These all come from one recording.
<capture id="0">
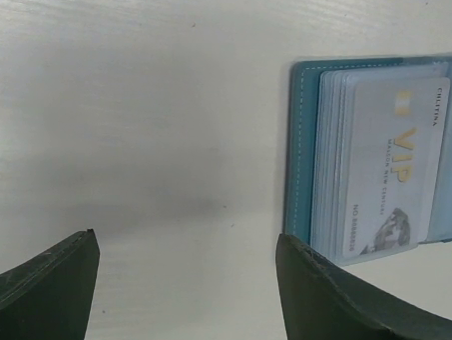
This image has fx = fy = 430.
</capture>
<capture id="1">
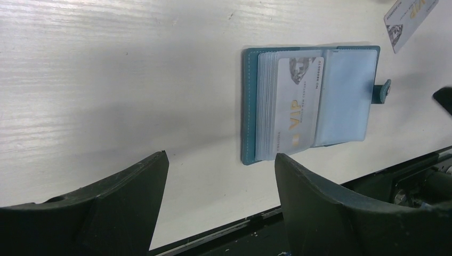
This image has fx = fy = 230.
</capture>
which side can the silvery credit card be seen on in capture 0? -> Right
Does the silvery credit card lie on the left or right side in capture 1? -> Right
